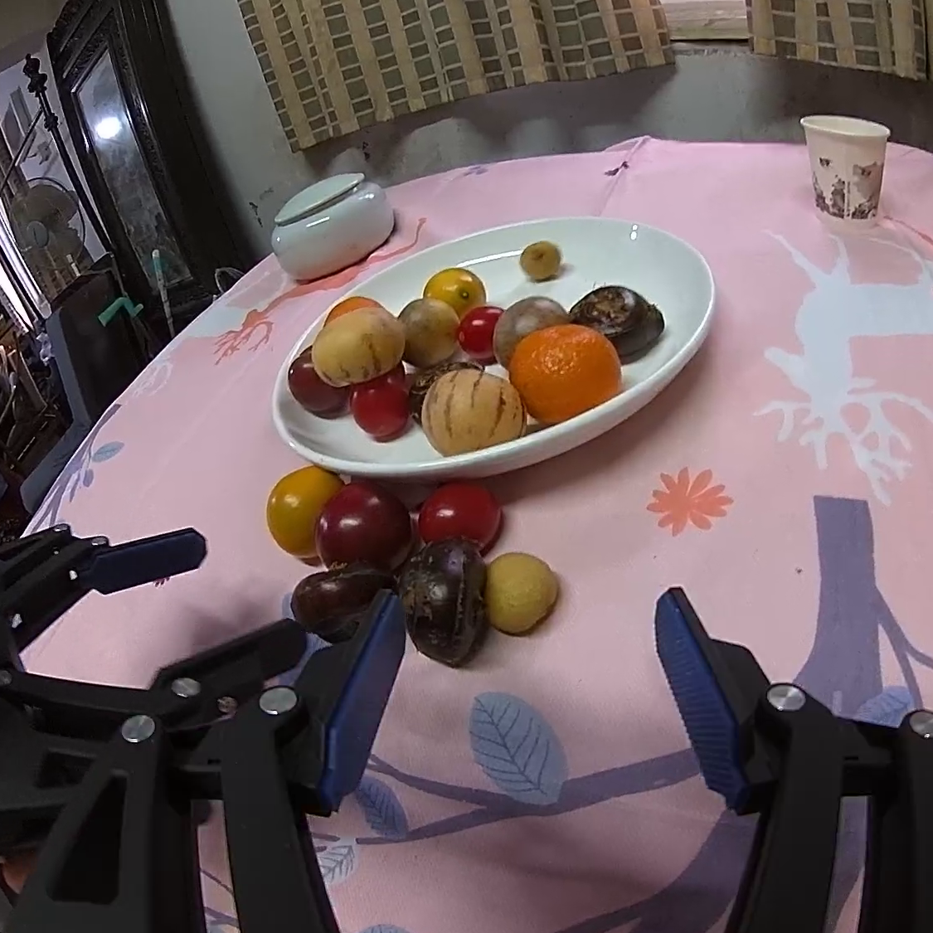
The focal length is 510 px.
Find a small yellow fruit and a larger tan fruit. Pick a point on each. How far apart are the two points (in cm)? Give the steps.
Small yellow fruit: pixel (519, 581), depth ≈ 16.6 cm
Larger tan fruit: pixel (473, 410), depth ≈ 18.4 cm
Offset in the image plane ≈ 6.1 cm
Depth offset = 18.4 − 16.6 = 1.8 cm
Total distance = √(offset in the image plane² + depth offset²) = √(6.1² + 1.8²) = 6.4 cm
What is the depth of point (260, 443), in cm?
29.6
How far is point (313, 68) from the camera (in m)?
0.83
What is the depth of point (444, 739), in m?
0.15
